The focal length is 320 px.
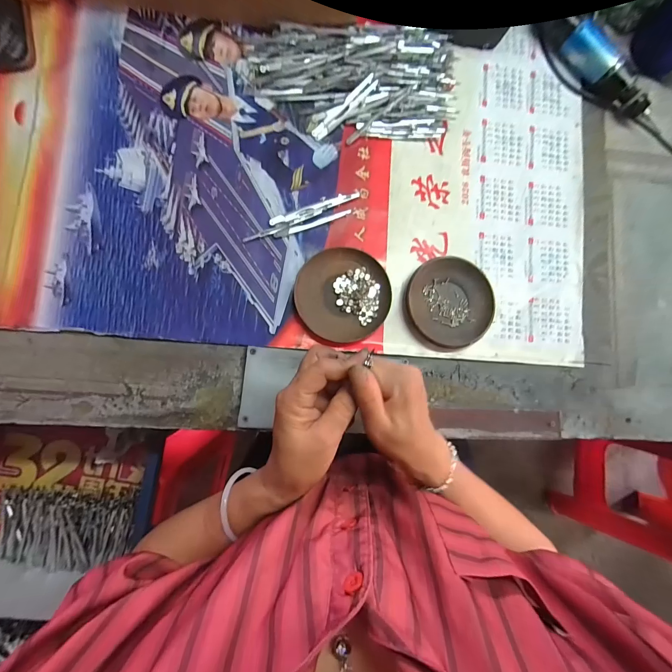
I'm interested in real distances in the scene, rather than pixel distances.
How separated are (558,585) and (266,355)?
322mm

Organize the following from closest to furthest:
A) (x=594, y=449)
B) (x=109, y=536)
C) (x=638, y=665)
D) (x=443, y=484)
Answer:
(x=638, y=665)
(x=443, y=484)
(x=109, y=536)
(x=594, y=449)

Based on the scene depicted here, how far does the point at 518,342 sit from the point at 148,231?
1.599 feet

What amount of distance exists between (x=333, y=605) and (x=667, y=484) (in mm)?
1370

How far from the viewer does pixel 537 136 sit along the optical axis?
46.2cm

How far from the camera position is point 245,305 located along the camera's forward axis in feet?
1.259

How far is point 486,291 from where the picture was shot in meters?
0.414

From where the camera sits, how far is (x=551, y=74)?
1.557ft

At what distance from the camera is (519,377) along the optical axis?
1.375 ft

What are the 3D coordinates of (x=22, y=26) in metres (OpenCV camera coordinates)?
(-0.378, -0.373, 0.385)

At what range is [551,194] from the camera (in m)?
0.455

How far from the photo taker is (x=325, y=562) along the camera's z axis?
7.86 inches

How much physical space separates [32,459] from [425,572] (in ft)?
1.970

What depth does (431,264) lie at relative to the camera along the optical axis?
1.328 feet

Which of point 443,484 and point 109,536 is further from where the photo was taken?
point 109,536

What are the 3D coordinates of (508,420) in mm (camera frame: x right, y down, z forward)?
(220, 108, 406)

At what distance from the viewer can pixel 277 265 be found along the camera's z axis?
1.295ft

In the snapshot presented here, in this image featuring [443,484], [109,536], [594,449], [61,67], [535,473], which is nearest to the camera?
[443,484]

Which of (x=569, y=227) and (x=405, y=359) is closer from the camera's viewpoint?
(x=405, y=359)

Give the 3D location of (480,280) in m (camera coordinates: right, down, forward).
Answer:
(0.189, -0.073, 0.419)

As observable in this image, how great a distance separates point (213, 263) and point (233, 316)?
70 mm

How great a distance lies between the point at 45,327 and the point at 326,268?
12.88 inches

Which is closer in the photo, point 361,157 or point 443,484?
point 443,484
